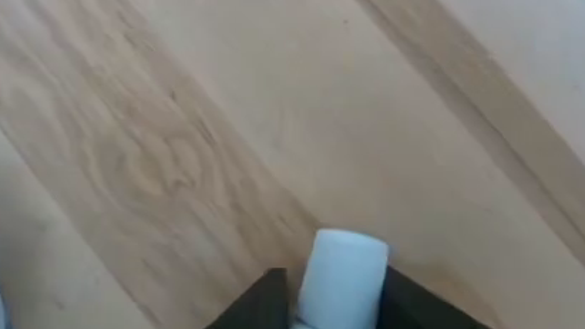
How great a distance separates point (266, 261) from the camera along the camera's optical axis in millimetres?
112

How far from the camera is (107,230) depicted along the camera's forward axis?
0.115 metres

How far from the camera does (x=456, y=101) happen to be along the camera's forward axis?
11.5 cm

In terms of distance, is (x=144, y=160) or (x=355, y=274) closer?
(x=355, y=274)

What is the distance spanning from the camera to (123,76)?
0.393 feet

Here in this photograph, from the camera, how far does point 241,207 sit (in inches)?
4.50

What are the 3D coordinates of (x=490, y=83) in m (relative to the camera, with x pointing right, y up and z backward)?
(0.049, 0.020, -0.115)

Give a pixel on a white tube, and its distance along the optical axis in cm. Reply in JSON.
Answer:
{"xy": [332, 315], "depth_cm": 8.9}

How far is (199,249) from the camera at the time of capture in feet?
0.372

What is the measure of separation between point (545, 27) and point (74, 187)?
125 millimetres

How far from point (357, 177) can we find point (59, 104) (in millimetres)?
79

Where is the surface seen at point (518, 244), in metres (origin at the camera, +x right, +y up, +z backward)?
(0.055, -0.019, -0.110)

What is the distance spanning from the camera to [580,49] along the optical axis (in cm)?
11.6

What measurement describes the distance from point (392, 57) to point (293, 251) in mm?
54

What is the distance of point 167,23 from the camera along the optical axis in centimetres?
12.1

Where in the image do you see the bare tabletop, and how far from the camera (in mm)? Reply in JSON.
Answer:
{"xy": [473, 123], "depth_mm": 114}

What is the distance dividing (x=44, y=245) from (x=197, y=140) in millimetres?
47

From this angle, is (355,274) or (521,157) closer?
(355,274)
